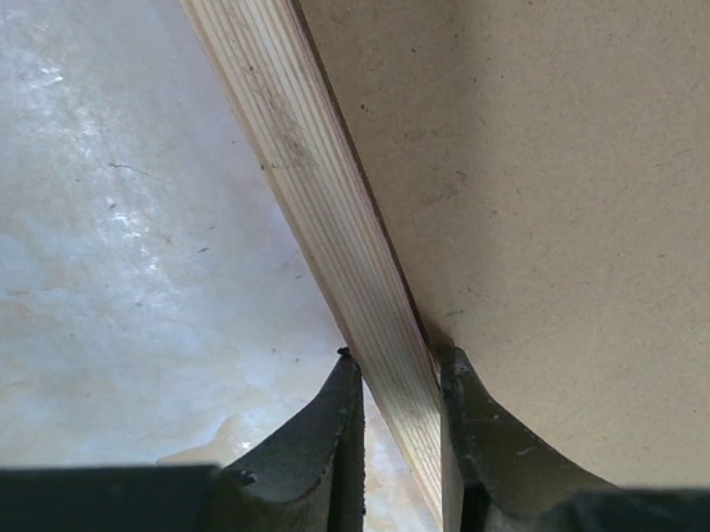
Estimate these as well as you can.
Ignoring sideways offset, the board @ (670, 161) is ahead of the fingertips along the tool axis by 0.03 m.
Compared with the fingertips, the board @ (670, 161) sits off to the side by 0.06 m right.
